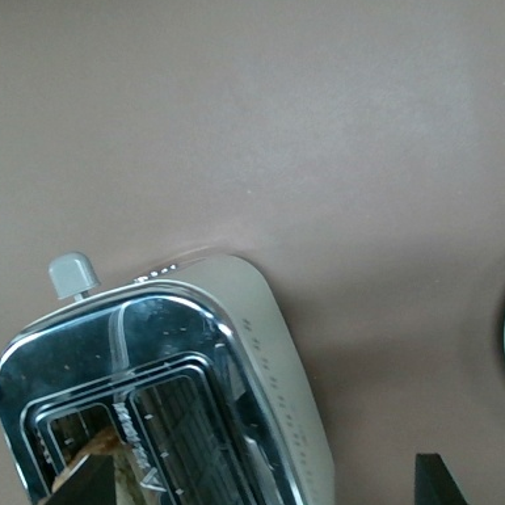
In camera coordinates, the toaster at pixel [269, 386] has a depth of 0.30 metres.
